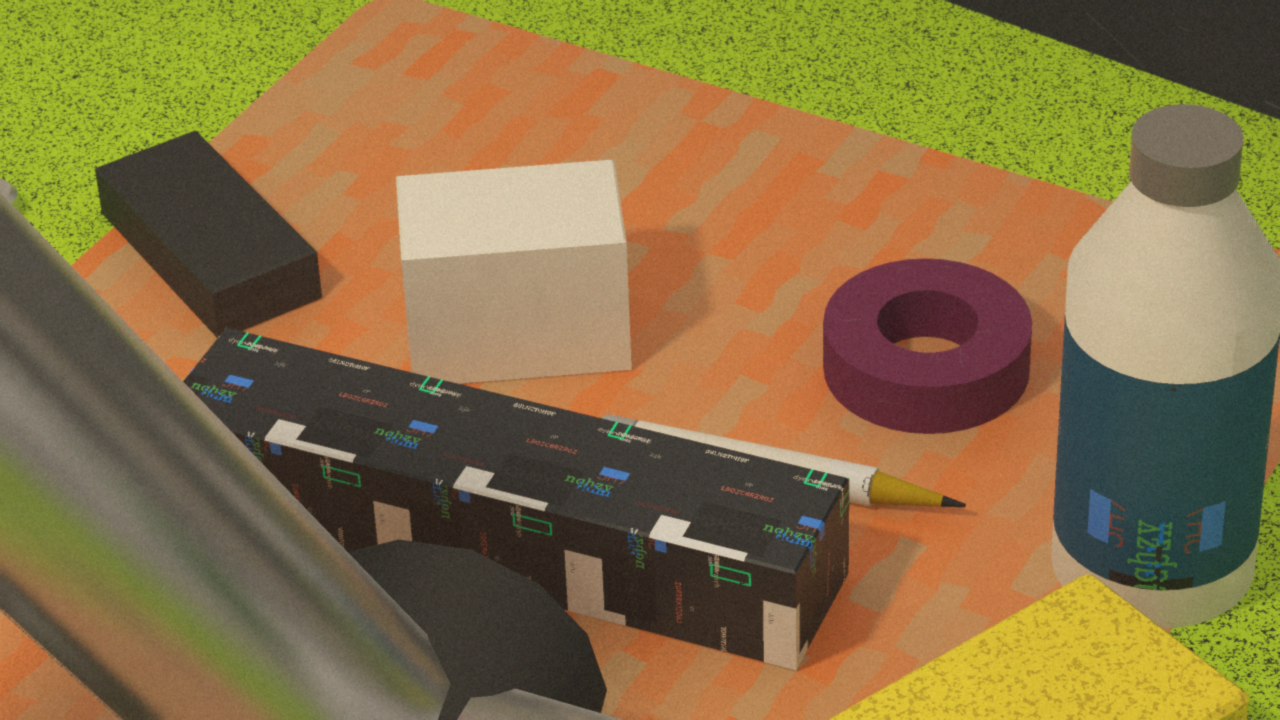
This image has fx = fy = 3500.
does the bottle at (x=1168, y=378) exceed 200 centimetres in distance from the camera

No.

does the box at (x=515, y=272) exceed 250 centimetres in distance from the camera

No.

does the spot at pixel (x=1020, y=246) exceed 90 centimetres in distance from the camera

Yes.

